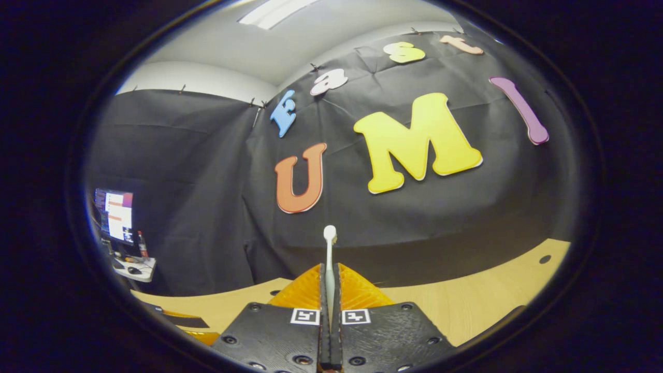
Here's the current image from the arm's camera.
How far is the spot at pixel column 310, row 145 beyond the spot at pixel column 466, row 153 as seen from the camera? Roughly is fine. 38 centimetres
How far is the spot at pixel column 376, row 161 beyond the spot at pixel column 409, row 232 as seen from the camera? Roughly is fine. 10 centimetres
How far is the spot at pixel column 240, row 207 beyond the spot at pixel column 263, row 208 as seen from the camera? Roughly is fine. 14 centimetres
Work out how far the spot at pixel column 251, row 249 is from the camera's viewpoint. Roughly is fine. 83 centimetres
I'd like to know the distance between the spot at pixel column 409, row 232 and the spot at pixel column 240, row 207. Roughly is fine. 95 centimetres
